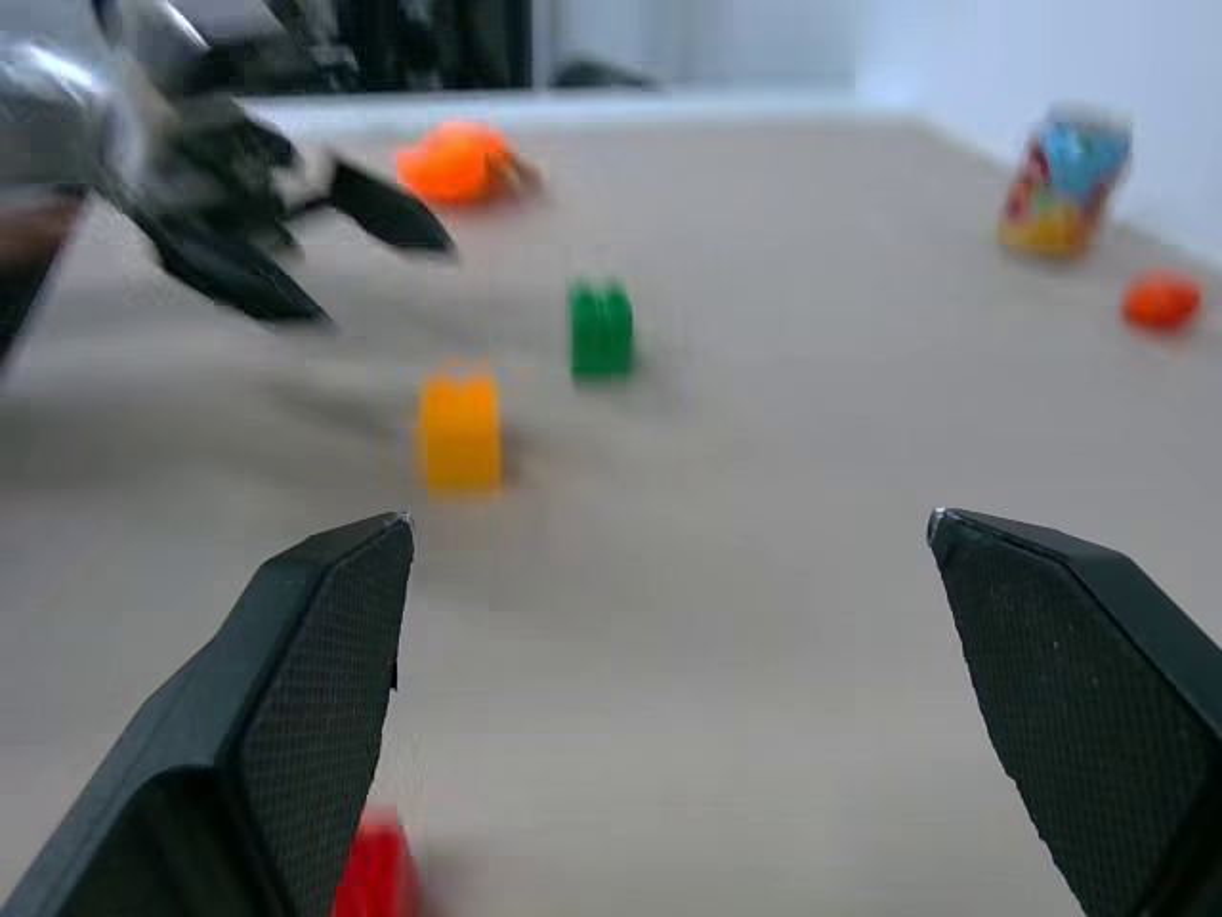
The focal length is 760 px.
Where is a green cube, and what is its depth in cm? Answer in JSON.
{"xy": [600, 314], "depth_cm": 35.4}
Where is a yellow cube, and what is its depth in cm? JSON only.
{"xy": [461, 405], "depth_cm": 28.9}
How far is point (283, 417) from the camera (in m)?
0.341
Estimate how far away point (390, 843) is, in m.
0.161
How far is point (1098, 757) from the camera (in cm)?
6.9
